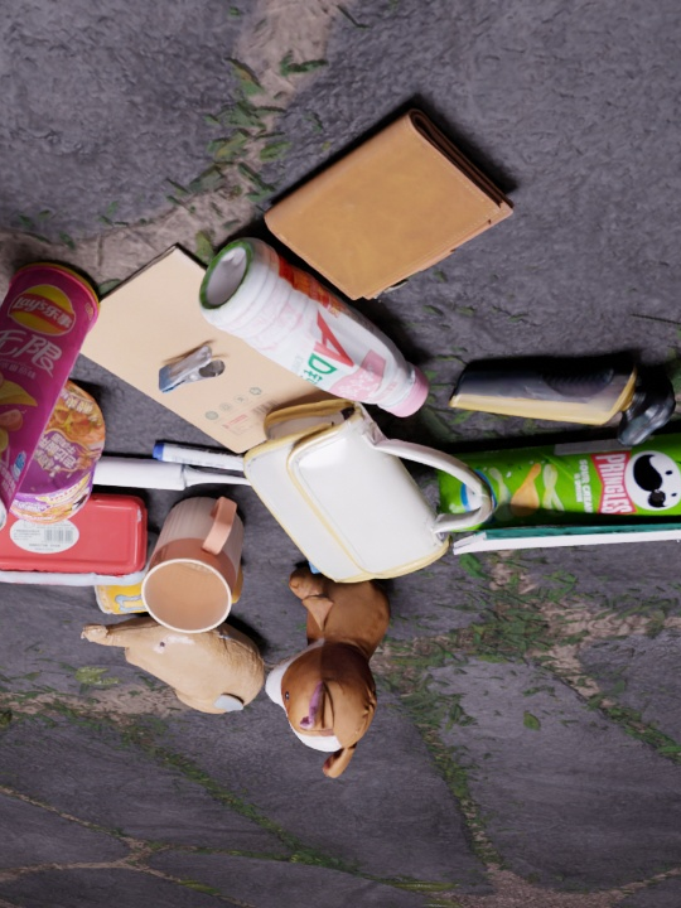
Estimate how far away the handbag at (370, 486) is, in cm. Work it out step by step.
Endpoints: (271, 412), (478, 527)
Actual size ~ 19.3 cm
Size in pixels = sqrt((478 - 271)**2 + (527 - 412)**2) = 237 px
Focal length ~ 1160 px
Depth = focal length * actual size / size in pixels = 1160 * 19.3 / 237 = 94.5 cm
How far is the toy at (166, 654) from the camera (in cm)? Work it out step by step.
Endpoints: (100, 624), (234, 711)
Actual size ~ 18.0 cm
Size in pixels = sqrt((234 - 100)**2 + (711 - 624)**2) = 160 px
Depth = focal length * actual size / size in pixels = 1160 * 18.0 / 160 = 130.5 cm
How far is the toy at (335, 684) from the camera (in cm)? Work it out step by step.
Endpoints: (371, 580), (327, 776)
Actual size ~ 20.0 cm
Size in pixels = sqrt((371 - 327)**2 + (776 - 580)**2) = 201 px
Depth = focal length * actual size / size in pixels = 1160 * 20.0 / 201 = 115.4 cm
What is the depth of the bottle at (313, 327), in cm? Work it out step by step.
Endpoints: (210, 261), (418, 410)
Actual size ~ 18.8 cm
Size in pixels = sqrt((418 - 210)**2 + (410 - 261)**2) = 256 px
Depth = focal length * actual size / size in pixels = 1160 * 18.8 / 256 = 85.2 cm
